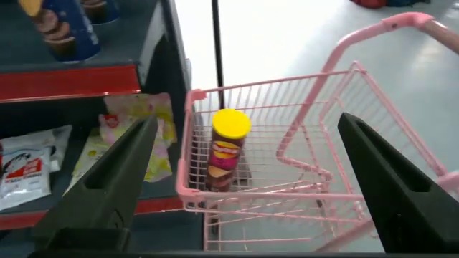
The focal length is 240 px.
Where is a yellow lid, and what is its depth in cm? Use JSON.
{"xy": [232, 125], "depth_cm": 40.8}
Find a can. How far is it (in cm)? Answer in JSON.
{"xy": [58, 16], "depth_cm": 29.6}
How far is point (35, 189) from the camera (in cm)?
65.4
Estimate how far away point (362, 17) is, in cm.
271.1
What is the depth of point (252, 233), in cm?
103.5
